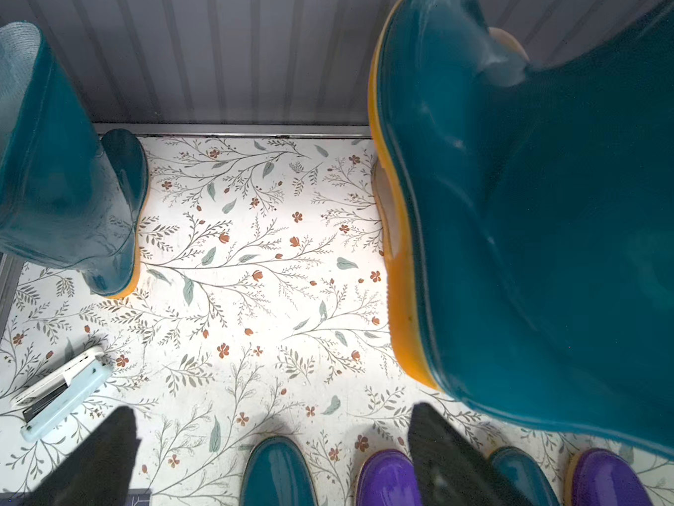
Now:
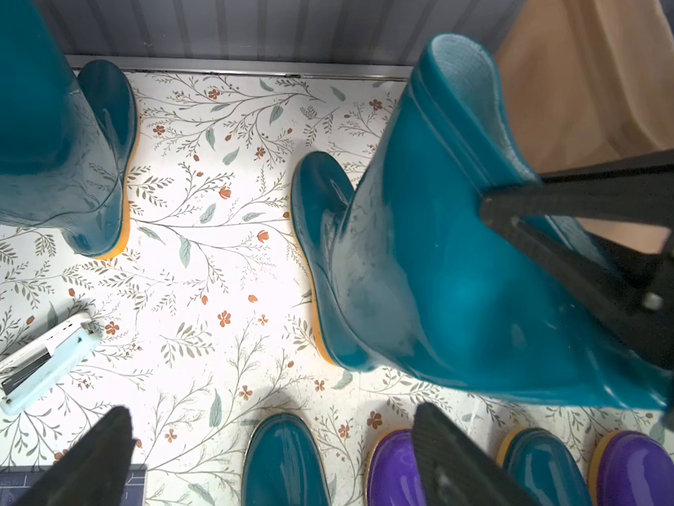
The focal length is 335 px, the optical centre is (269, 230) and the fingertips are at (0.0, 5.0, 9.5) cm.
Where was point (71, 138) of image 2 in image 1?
[98, 194]
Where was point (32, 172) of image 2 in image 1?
[68, 224]
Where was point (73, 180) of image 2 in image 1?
[98, 230]
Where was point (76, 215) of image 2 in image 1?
[98, 259]
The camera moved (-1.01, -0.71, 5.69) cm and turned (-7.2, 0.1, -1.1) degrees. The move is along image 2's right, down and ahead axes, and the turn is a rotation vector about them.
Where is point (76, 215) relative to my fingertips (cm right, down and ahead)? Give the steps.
In image 1: (98, 259)
Lens distortion: small
Without the rotation = (98, 259) rotated by (7.2, -0.1, 1.1) degrees = (98, 214)
Disparity in x = 98 - 76 = 22 px
Pixels from centre = 98 - 269 = -171 px
Depth = (focal length · move right - pixels from centre · move ahead) / disparity = (335 · (-1.01) - (-171) · 5.69) / 22 = (-338.35 - (-972.99)) / 22 = 634.64 / 22 = 28.8 cm
Right of the camera = (x - centre x) · depth / focal length = (76 - 269) · 28.8 / 335 = -16.6 cm
Down from the camera = (y - centre y) · depth / focal length = (215 - 230) · 28.8 / 335 = -1.3 cm
Offset = (right, down, depth) - fingertips = (-16.6, -1.3, 28.8) - (0.0, 5.0, 9.5) = (-16.6, -6.3, 19.3) cm
Between the fingers? no
